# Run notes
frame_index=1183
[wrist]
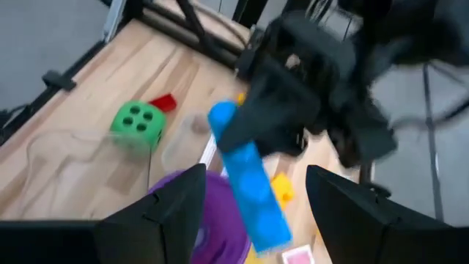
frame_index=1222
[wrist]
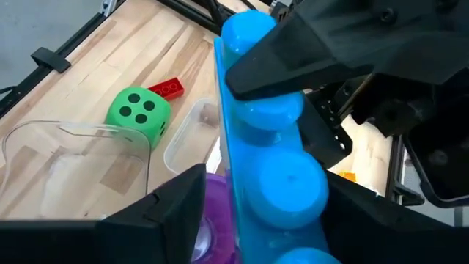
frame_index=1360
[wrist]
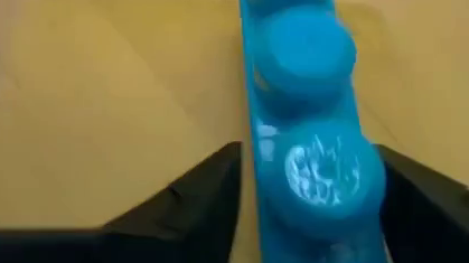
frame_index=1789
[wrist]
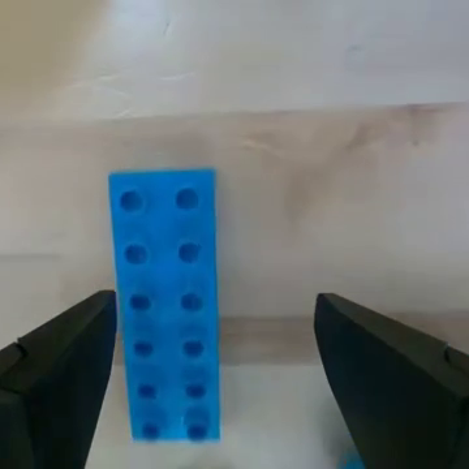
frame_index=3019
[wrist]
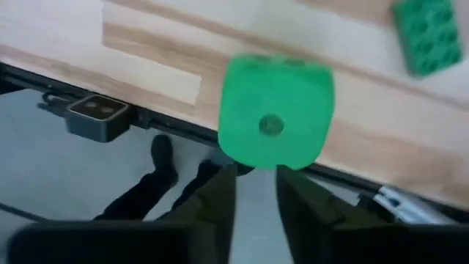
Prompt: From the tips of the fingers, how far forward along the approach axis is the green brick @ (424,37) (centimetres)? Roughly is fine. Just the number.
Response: 10

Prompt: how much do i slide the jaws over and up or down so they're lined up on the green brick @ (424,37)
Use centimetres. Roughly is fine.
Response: right 14, up 6

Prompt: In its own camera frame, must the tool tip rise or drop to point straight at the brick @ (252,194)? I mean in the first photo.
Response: down

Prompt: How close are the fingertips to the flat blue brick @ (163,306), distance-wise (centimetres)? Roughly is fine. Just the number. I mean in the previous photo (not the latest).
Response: 3

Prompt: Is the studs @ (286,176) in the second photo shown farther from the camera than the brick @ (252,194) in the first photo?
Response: nope

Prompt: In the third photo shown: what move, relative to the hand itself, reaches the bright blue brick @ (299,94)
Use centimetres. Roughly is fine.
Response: left 0, up 3, back 2

